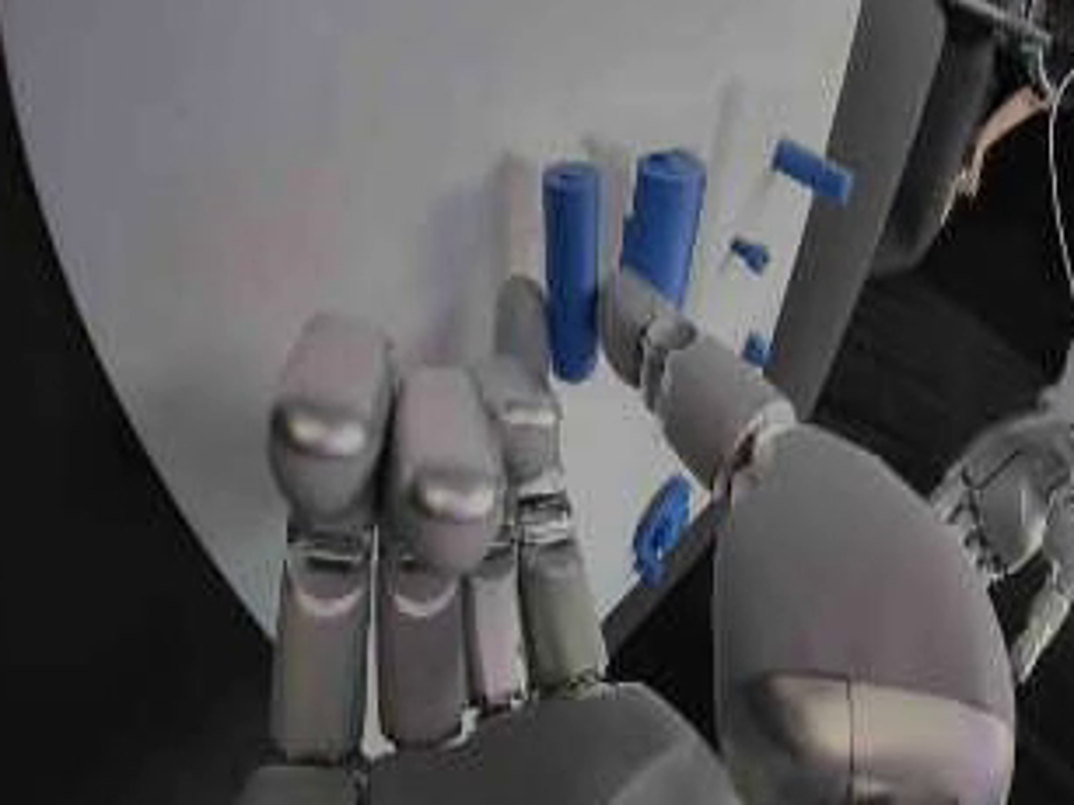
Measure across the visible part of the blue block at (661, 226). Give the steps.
Real size ~ 2.4 cm
Edges: (628, 221), (697, 233)
Size in pixels = sqrt((697 - 628)**2 + (233 - 221)**2) = 70 px
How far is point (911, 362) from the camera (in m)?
1.828
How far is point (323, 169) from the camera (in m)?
0.089
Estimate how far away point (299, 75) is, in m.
0.075
